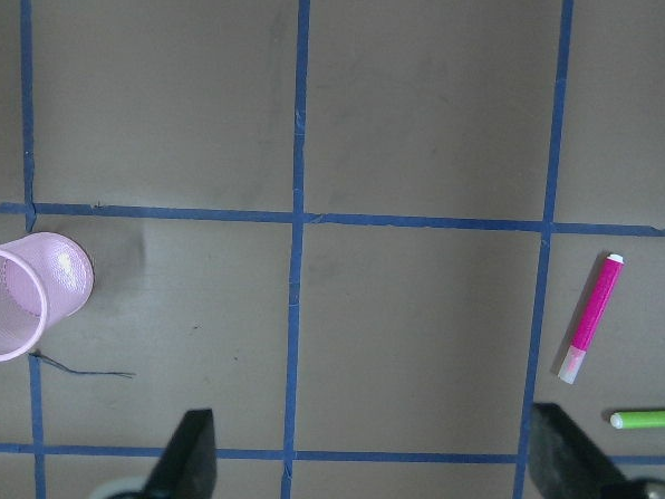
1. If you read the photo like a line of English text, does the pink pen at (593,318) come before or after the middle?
After.
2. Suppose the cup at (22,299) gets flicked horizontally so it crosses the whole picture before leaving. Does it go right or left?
Right.
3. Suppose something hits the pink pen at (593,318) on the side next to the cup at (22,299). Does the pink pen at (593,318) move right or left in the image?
Right.
